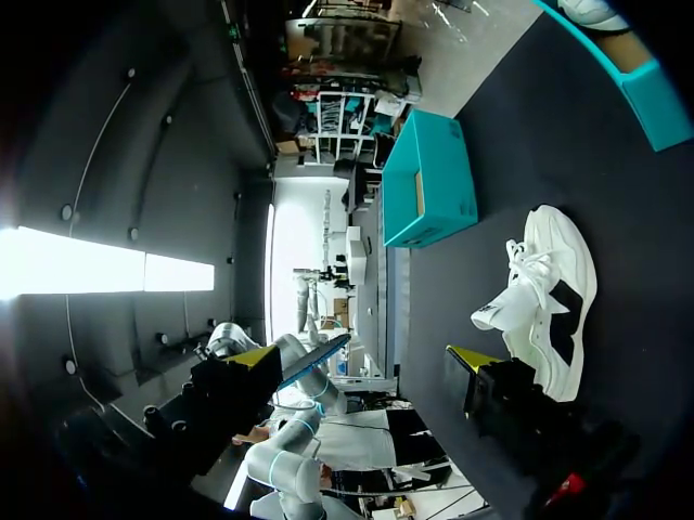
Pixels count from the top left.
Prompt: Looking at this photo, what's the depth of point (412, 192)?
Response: Its depth is about 0.82 m.

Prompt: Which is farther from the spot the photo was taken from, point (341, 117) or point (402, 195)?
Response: Looks like point (341, 117).

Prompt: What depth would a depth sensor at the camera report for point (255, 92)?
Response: Its depth is about 2.62 m.

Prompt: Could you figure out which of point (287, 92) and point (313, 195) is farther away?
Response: I'd go with point (313, 195).

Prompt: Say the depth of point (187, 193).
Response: About 2.54 m.

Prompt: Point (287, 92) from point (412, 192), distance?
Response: 2.89 m

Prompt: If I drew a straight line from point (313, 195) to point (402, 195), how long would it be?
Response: ~4.21 m

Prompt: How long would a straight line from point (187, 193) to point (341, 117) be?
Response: approx 2.67 m

